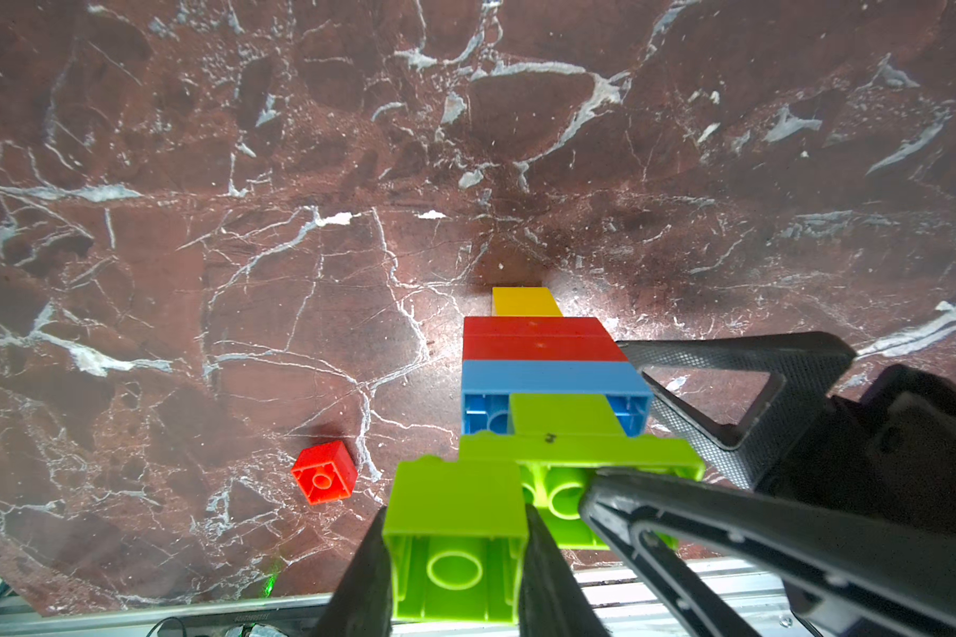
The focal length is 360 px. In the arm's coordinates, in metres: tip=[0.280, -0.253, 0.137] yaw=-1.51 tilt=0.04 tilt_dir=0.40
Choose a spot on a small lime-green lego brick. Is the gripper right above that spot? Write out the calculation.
Small lime-green lego brick: at (455, 527)
Going straight down, the gripper lands at: (457, 520)
Offset right in the image ≈ 0.000 m
Offset up in the image ≈ 0.014 m
Image right, in the arm's axes = (cos(yaw), sin(yaw)) = (cos(-1.51), sin(-1.51)) = (0.061, -0.998)
Image up, in the arm's axes = (-sin(yaw), cos(yaw)) = (0.998, 0.061)
Move = offset right * image right + offset up * image up = 0.000 * (0.061, -0.998) + 0.014 * (0.998, 0.061) = (0.014, 0.001) m
Target = tip + move = (0.280, -0.253) + (0.014, 0.001) = (0.294, -0.252) m
Distance to move = sqrt(0.014^2 + 0.001^2) = 0.014 m
Lined up (within 0.02 m)? 0.014 < 0.02, so yes
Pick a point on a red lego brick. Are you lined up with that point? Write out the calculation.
Red lego brick: at (324, 472)
Going straight down, the gripper lands at: (457, 520)
Offset right in the image ≈ -0.092 m
Offset up in the image ≈ -0.107 m (measured in the arm's xy plane; from this camera angle, the point appears above the landing spot)
Image right, in the arm's axes = (cos(yaw), sin(yaw)) = (cos(-1.51), sin(-1.51)) = (0.061, -0.998)
Image up, in the arm's axes = (-sin(yaw), cos(yaw)) = (0.998, 0.061)
Move = offset right * image right + offset up * image up = -0.092 * (0.061, -0.998) + (-0.107) * (0.998, 0.061) = (-0.112, 0.085) m
Target = tip + move = (0.280, -0.253) + (-0.112, 0.085) = (0.168, -0.168) m
Distance to move = sqrt((-0.112)^2 + 0.085^2) = 0.141 m
Lined up (within 0.02 m)? 0.141 >= 0.02, so no
